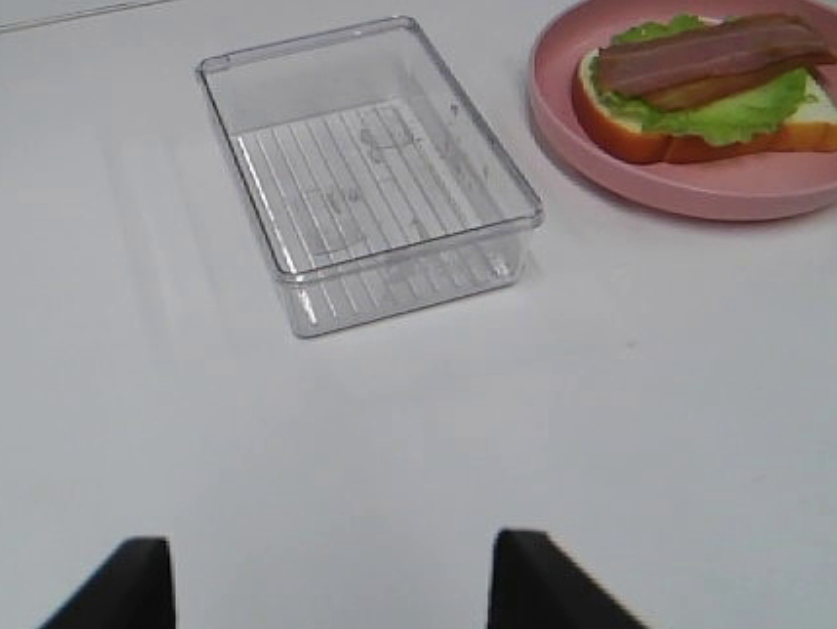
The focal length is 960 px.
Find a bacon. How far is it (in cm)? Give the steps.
Position in the image: (687, 69)
Edges: (599, 87), (822, 39)
Apparent span = √((822 − 599)² + (87 − 39)²) = 228 px
True span ≈ 13.2 cm
Distance = focal length × true span ÷ apparent span = 960 × 13.2 ÷ 228 = 55.6 cm
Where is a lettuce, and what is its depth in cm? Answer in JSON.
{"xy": [752, 112], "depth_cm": 53.4}
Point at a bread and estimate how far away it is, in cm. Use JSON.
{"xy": [818, 127], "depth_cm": 53.1}
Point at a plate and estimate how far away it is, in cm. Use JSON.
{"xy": [756, 186], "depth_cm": 52.6}
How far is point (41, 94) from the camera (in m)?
0.62
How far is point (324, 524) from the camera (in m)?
0.41
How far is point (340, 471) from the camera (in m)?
0.42
